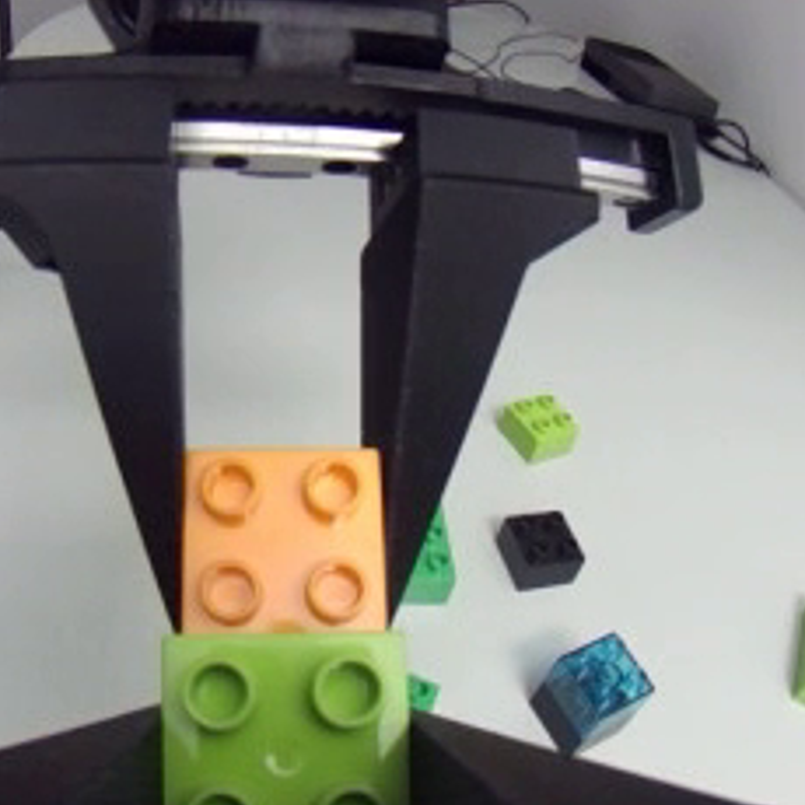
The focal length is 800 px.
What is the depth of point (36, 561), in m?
0.353
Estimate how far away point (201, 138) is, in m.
0.125
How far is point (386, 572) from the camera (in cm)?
13.0
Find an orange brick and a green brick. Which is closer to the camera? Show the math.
Orange brick: at (288, 540), depth ≈ 12.1 cm
Green brick: at (292, 750), depth ≈ 9.4 cm
Depths: 9.4 < 12.1
Answer: green brick
